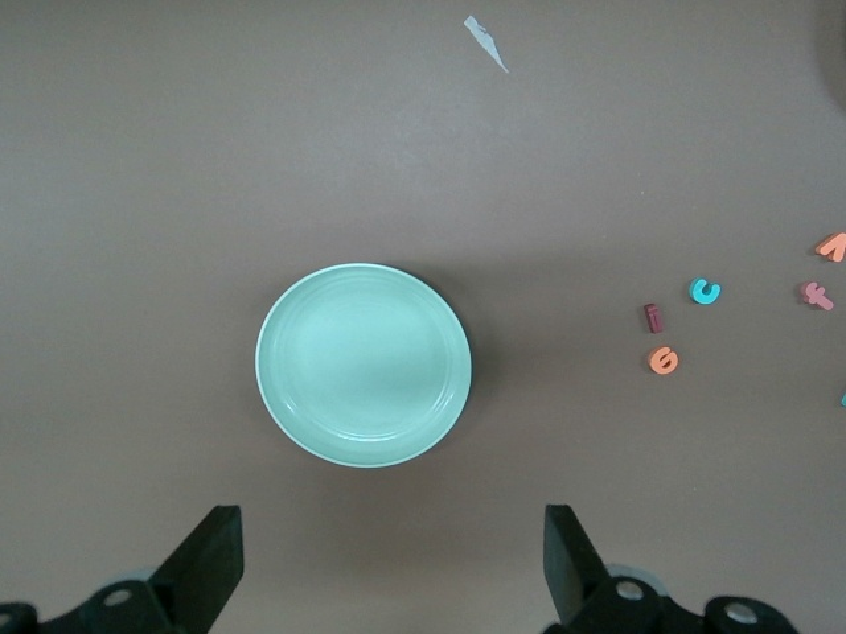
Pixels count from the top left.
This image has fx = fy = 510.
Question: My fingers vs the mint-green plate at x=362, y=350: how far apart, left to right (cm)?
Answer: 5.1 centimetres left

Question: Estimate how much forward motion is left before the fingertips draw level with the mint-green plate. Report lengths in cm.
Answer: 32.3 centimetres

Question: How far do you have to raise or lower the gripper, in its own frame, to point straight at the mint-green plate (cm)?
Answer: 0.7 centimetres up

